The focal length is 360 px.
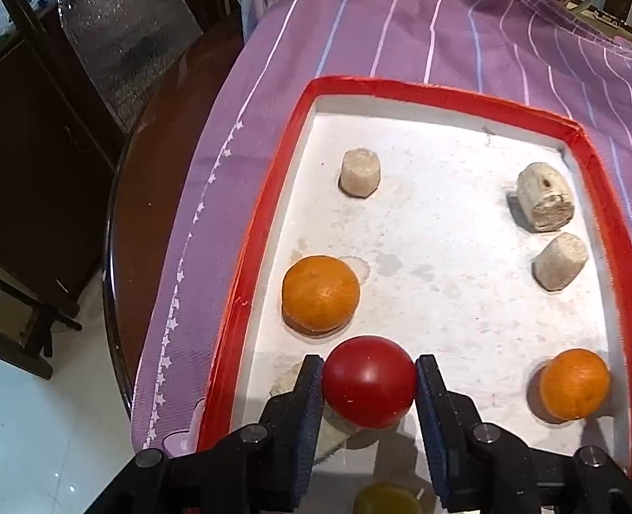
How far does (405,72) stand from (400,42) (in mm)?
33

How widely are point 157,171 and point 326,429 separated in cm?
24.8

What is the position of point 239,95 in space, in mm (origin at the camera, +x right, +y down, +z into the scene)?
(-61, -121, 246)

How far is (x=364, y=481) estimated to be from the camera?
131 mm

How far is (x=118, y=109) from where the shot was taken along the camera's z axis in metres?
0.477

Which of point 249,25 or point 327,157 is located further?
point 249,25

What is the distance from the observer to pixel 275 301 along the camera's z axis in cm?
17.6

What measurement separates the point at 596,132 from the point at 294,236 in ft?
0.875

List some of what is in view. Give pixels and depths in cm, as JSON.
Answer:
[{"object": "red-rimmed white tray", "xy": [268, 231], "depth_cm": 18.1}, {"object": "striped purple cloth", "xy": [488, 34], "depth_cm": 27.2}, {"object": "red round fruit", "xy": [370, 388], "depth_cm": 10.2}, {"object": "yellow-green fruit", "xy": [386, 511], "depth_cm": 10.6}]

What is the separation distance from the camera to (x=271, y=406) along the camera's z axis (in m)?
0.094

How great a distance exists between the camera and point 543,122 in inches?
8.01

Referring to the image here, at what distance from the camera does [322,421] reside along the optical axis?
12.4 centimetres

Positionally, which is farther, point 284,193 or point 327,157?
point 327,157

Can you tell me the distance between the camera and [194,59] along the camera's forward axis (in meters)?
0.376

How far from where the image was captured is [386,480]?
13.0 cm

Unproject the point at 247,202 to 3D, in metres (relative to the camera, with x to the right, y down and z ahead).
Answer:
(-0.041, -0.033, 0.210)

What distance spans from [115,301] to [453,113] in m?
0.270

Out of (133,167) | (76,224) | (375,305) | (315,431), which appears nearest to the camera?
(315,431)
